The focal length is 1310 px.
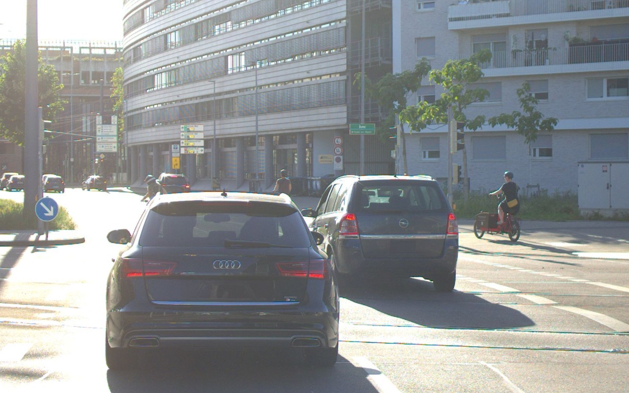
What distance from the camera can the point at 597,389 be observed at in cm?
980

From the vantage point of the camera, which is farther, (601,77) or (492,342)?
(601,77)

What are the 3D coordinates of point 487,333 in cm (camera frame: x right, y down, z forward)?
(185, 146, 1413)

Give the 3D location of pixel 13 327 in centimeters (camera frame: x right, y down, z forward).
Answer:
(-335, 145, 1462)

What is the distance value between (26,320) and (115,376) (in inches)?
225

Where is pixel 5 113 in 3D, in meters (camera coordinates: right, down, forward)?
(-11.85, -3.15, 50.19)

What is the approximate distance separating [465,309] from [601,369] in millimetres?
4969

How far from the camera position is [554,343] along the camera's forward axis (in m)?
13.3

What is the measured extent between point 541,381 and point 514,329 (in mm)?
3840

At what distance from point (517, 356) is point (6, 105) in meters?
40.5

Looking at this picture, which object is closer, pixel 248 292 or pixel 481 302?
pixel 248 292

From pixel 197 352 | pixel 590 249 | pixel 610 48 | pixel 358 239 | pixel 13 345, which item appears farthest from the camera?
pixel 610 48

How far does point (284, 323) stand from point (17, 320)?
6.92 m

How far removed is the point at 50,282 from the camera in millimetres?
20574

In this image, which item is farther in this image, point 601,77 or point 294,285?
point 601,77

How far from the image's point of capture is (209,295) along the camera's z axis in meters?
9.32

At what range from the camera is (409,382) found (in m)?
10.3

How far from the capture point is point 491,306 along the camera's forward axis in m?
17.0

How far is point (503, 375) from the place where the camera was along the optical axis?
1069 cm

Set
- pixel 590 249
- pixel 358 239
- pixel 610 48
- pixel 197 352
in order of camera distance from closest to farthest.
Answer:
pixel 197 352 < pixel 358 239 < pixel 590 249 < pixel 610 48

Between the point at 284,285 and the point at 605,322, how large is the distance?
6401 mm

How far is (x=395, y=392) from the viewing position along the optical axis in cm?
971

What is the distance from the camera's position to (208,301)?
30.8ft
